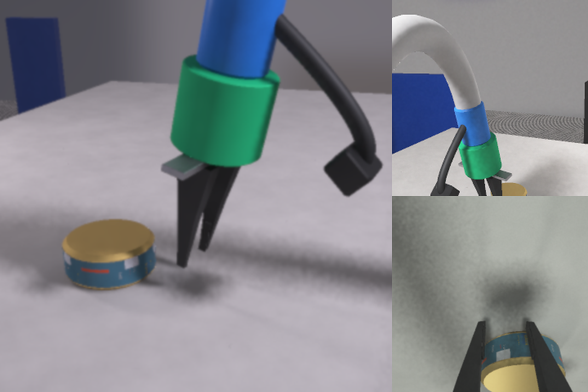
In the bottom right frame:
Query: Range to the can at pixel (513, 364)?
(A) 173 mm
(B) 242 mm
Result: A
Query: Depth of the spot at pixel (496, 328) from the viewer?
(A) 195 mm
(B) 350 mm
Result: A
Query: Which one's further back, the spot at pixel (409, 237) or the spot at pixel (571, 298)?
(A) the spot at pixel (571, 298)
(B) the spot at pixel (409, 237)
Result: A
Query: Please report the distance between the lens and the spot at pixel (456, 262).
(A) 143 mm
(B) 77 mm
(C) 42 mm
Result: A
